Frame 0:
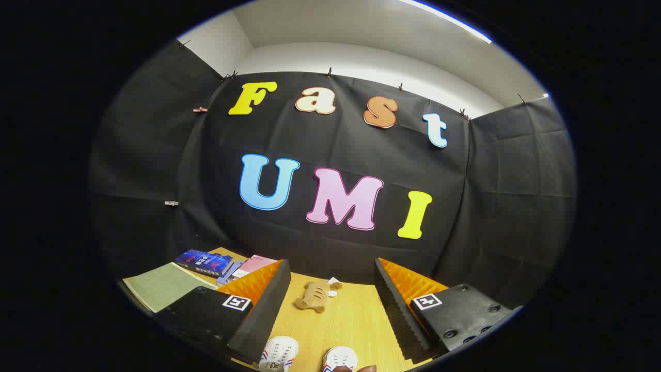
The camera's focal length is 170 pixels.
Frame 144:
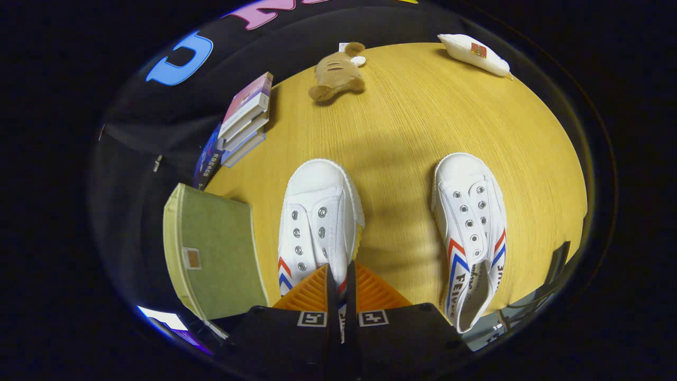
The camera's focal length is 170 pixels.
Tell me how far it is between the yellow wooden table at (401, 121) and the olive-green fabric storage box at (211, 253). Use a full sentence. Between the yellow wooden table at (401, 121) and the olive-green fabric storage box at (211, 253), the distance is 40.3 cm.
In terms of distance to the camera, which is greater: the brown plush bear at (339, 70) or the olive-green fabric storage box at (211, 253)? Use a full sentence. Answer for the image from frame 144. Ranking the brown plush bear at (339, 70) and the olive-green fabric storage box at (211, 253) by depth, the farther comes out as the brown plush bear.
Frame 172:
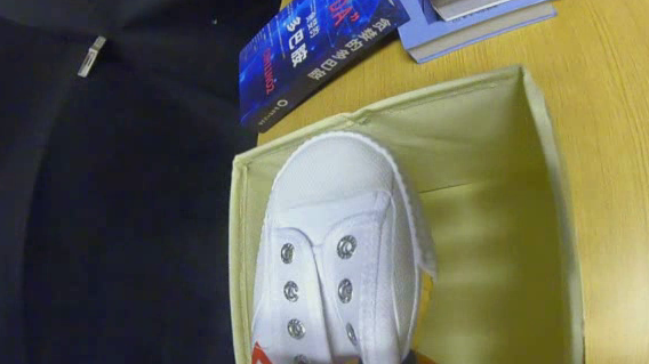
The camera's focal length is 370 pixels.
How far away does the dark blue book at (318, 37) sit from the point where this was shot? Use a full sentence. The camera sees the dark blue book at (318, 37) at a depth of 42.3 cm.
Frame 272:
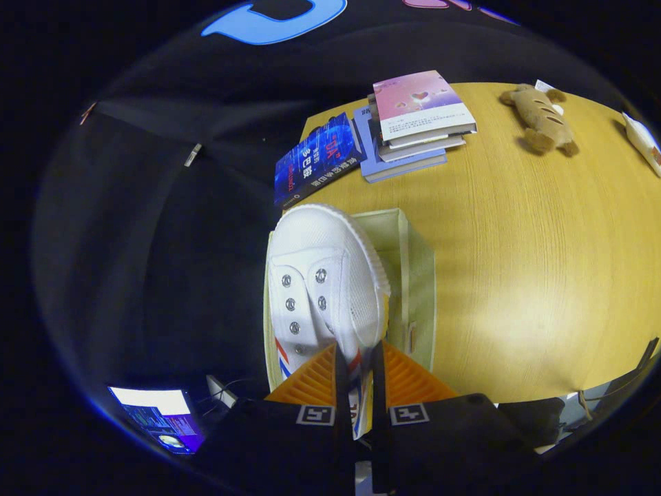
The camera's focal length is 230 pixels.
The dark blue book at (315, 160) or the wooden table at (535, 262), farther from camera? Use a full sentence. Ranking the dark blue book at (315, 160) and the wooden table at (535, 262) by depth, the farther comes out as the dark blue book.
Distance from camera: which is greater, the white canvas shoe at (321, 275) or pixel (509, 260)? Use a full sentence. Of the white canvas shoe at (321, 275) and pixel (509, 260), the one with the larger depth is pixel (509, 260).
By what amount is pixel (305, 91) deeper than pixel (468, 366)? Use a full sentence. Seen from the camera, pixel (305, 91) lies further off than pixel (468, 366) by about 33.5 cm.
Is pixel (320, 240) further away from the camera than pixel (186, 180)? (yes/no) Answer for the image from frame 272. No
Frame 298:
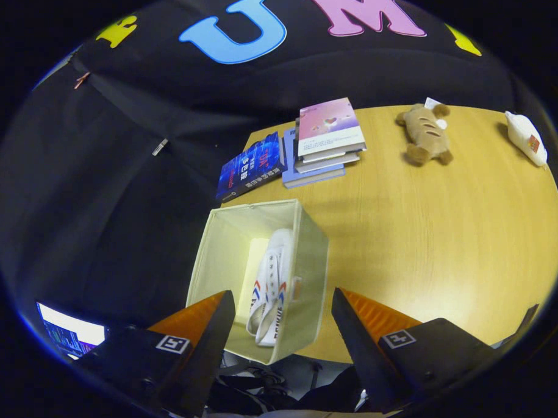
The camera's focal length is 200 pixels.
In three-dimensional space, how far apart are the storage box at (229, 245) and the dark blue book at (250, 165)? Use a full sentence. distance from the storage box at (229, 245) to the dark blue book at (250, 165) is roughly 30.9 cm
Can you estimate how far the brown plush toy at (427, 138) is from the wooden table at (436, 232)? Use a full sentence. Measured in 3D, the distance from the wooden table at (436, 232) to the brown plush toy at (427, 138) is 24.8 cm.
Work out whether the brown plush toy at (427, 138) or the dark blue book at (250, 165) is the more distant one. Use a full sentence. Between the brown plush toy at (427, 138) and the dark blue book at (250, 165), the greater distance from the camera belongs to the dark blue book.
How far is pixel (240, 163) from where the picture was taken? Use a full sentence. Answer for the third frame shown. Pixel (240, 163) lies at roughly 26.6 cm from the camera.
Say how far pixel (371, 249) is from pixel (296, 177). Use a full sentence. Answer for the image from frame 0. From pixel (371, 249) to pixel (296, 177) it is 59.9 cm.
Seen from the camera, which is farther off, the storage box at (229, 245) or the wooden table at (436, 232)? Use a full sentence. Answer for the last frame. Between the storage box at (229, 245) and the wooden table at (436, 232), the one lying at greater depth is the storage box.
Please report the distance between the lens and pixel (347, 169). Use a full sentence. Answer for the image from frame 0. Pixel (347, 169) lies at roughly 87.4 cm from the camera.
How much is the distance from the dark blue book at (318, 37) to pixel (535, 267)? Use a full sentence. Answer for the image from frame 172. As the crow flies, the dark blue book at (318, 37) to pixel (535, 267) is 37.0 cm.
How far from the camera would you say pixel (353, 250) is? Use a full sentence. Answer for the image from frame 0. Pixel (353, 250) lies at roughly 85.8 cm from the camera.
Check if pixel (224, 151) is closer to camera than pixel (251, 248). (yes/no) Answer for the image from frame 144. No
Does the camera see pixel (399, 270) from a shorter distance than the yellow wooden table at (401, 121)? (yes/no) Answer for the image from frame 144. Yes
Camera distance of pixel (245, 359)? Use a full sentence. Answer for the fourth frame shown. Pixel (245, 359) lies at roughly 83.8 cm from the camera.
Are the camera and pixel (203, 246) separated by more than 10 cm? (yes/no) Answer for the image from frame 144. Yes
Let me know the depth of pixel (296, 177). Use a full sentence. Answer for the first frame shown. Pixel (296, 177) appears at a camera distance of 87.0 cm.
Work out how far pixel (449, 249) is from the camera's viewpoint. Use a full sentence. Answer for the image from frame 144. Looking through the camera, pixel (449, 249) is about 14.4 cm away.
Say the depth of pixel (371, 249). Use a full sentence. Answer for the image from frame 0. Pixel (371, 249) appears at a camera distance of 86.2 cm.
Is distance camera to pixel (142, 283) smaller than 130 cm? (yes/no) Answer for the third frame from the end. Yes
